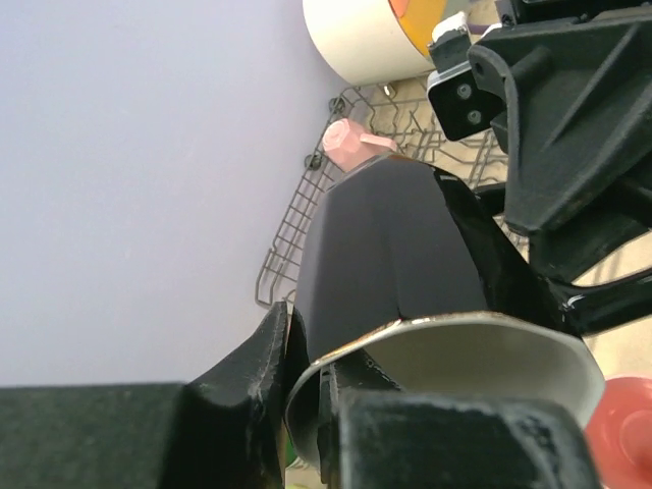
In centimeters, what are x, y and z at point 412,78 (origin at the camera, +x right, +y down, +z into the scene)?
(15.6, -32.6, 76.0)

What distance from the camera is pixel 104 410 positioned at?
3.2cm

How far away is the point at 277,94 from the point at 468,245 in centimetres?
64.2

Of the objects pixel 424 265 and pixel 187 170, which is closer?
pixel 424 265

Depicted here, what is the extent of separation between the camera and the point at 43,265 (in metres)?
0.49

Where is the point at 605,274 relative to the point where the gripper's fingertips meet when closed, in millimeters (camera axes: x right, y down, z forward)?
(310, 4, 282)

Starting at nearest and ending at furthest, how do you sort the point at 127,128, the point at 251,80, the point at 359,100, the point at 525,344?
the point at 525,344 → the point at 127,128 → the point at 251,80 → the point at 359,100

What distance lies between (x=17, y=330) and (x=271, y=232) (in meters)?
0.38

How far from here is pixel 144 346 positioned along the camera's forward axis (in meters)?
0.59

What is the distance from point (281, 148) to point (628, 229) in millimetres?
629

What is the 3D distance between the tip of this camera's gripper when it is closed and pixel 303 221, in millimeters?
603

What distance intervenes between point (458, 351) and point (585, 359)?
0.05 metres

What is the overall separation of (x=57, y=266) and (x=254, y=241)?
28.8cm

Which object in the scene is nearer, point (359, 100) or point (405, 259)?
point (405, 259)

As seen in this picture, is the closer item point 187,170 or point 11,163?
point 11,163

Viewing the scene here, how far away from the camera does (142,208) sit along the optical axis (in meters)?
0.56

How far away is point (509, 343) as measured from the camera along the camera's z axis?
133mm

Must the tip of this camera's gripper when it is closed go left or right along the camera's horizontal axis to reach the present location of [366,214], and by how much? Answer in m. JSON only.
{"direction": "right", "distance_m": 0.020}

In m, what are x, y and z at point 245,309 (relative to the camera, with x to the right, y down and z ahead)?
(-0.151, 0.107, 0.695)

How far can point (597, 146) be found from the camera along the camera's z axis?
0.388 ft

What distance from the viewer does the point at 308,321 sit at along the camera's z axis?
0.353 ft

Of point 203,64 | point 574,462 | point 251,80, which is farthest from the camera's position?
point 251,80

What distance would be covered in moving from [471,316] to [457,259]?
2.1 centimetres

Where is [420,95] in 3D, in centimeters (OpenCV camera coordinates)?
(16.5, -28.3, 73.1)

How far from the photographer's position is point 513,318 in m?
0.09

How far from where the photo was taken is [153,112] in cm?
55.3

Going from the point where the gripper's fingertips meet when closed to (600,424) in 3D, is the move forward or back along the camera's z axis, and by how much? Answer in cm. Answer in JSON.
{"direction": "forward", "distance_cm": 16.7}
